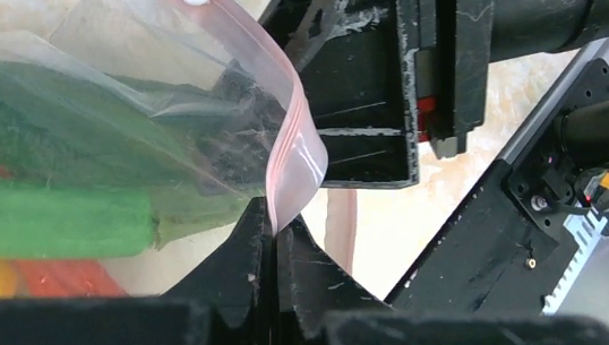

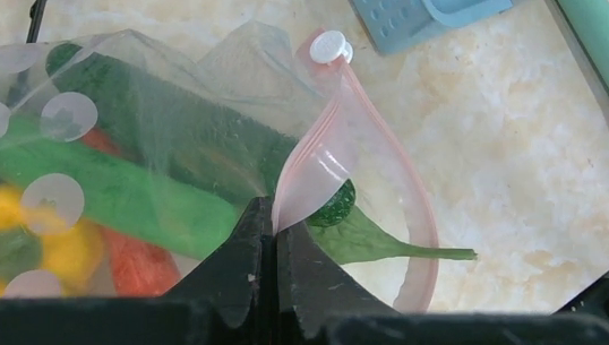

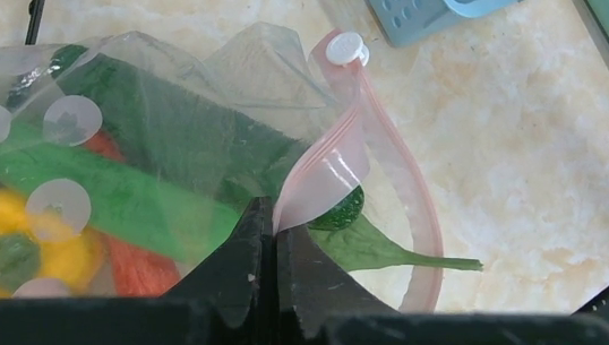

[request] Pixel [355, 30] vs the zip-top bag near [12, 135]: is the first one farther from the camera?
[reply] Yes
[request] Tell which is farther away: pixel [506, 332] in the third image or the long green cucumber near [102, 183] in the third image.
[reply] That would be the long green cucumber near [102, 183] in the third image.
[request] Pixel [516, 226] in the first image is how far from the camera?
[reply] Roughly 17.3 in from the viewpoint.
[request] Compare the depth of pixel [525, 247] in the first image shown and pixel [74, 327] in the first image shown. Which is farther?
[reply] pixel [525, 247] in the first image shown
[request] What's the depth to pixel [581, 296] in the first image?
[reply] 18.3 in or so.
